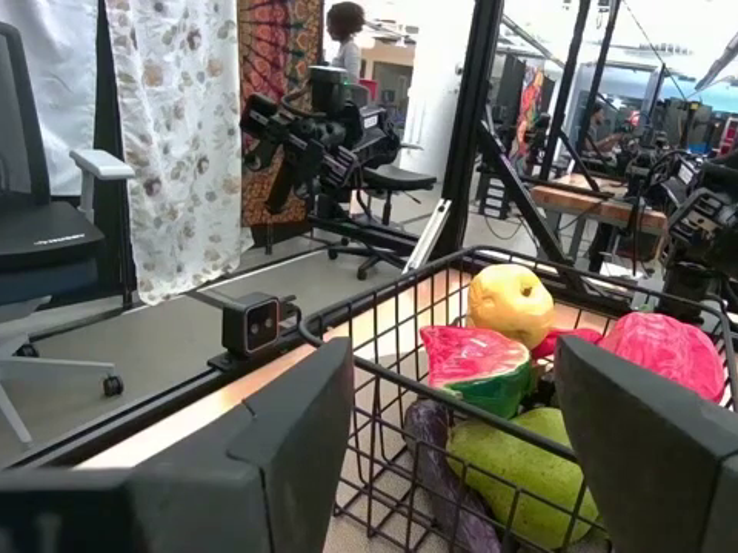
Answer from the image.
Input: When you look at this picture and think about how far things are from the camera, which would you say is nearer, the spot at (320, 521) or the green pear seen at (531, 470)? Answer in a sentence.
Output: From the camera's viewpoint, the closer of the spot at (320, 521) and the green pear seen at (531, 470) is the spot at (320, 521).
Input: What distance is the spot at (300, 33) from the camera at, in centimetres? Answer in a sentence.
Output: Seen from the camera, the spot at (300, 33) lies at a depth of 358.1 cm.
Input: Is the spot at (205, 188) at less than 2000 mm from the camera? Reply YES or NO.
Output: NO
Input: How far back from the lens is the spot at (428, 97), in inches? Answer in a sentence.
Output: Measured from the camera, the spot at (428, 97) is 163.2 in away.
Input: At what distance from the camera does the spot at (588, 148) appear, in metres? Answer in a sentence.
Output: From the viewpoint of this photo, the spot at (588, 148) is 3.281 m away.
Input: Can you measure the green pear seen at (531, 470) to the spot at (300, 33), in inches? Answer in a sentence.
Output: The Euclidean distance from the green pear seen at (531, 470) to the spot at (300, 33) measures 151.6 in.
